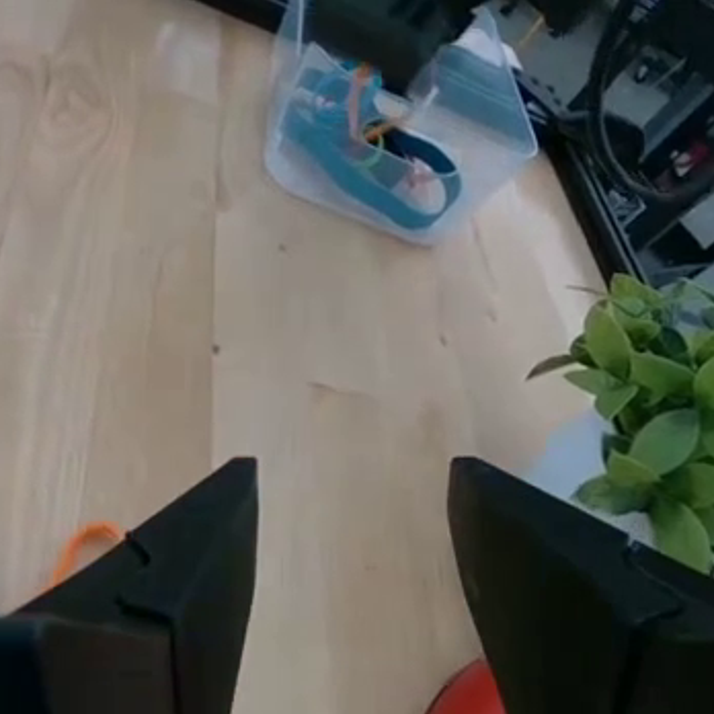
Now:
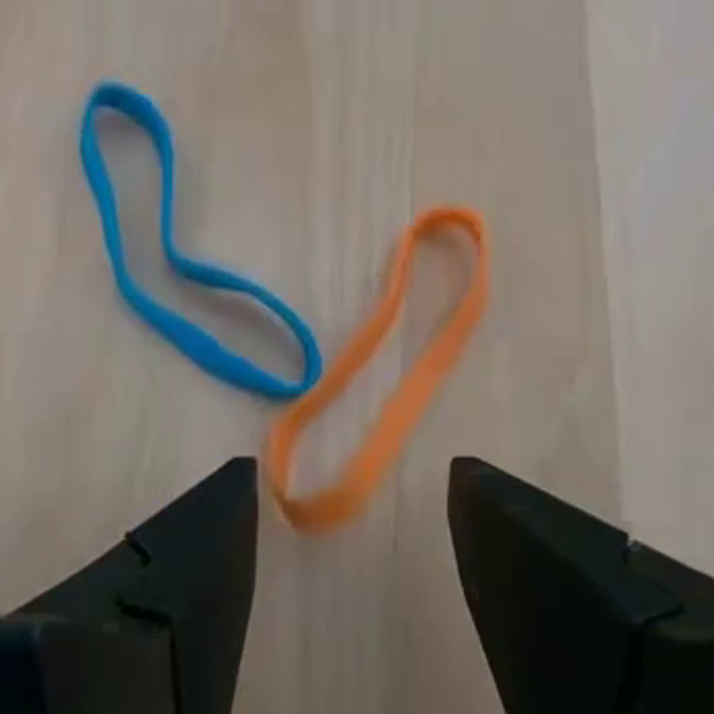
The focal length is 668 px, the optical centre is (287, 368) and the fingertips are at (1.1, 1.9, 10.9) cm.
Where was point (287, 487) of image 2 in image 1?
out of view
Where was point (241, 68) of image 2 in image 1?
out of view
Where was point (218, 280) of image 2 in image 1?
out of view
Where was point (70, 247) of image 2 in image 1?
out of view
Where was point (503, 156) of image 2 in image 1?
[147, 478]
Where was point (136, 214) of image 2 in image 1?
out of view
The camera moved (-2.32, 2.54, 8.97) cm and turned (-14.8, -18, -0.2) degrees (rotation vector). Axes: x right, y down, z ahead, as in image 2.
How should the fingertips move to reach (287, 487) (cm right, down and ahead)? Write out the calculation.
In image 1: out of view, so can't triangulate
Depth ~ 11.9 cm
Right of the camera = (x - centre x) * depth / focal length = (287 - 287) * 11.9 / 668 = 0.0 cm
Down from the camera = (y - centre y) * depth / focal length = (487 - 368) * 11.9 / 668 = 2.1 cm
Offset = (right, down, depth) - fingertips = (0.0, 2.1, 11.9) - (1.1, 1.9, 10.9) = (-1.1, 0.2, 1.0) cm
Would closing now pinch that exact spot? maybe
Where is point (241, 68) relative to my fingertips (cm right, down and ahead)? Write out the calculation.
In image 1: out of view, so can't triangulate
Depth ~ 14.9 cm
Right of the camera = (x - centre x) * depth / focal length = (241 - 287) * 14.9 / 668 = -1.0 cm
Down from the camera = (y - centre y) * depth / focal length = (68 - 368) * 14.9 / 668 = -6.7 cm
Offset = (right, down, depth) - fingertips = (-1.0, -6.7, 14.9) - (1.1, 1.9, 10.9) = (-2.1, -8.6, 4.0) cm
Would closing now pinch that exact spot? no
